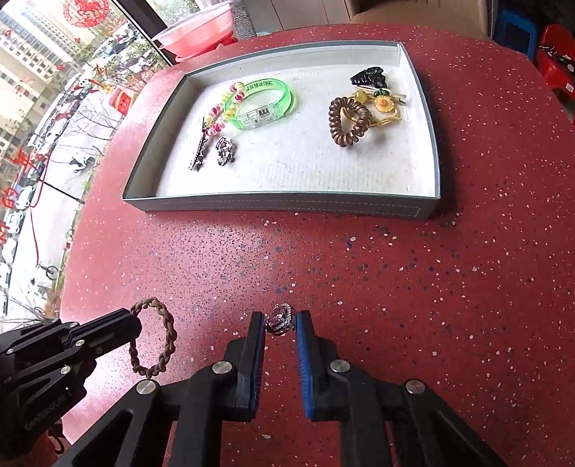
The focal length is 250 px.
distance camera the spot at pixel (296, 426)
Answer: Somewhere near 0.15 m.
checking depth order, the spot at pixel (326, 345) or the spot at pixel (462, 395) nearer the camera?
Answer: That would be the spot at pixel (326, 345).
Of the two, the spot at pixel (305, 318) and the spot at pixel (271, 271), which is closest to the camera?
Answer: The spot at pixel (305, 318) is nearer the lens.
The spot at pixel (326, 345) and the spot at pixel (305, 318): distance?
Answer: I'd say 0.02 m.
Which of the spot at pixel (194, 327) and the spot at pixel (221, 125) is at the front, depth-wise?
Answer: Going with the spot at pixel (194, 327).
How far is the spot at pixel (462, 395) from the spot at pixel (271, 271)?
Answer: They're about 0.18 m apart.
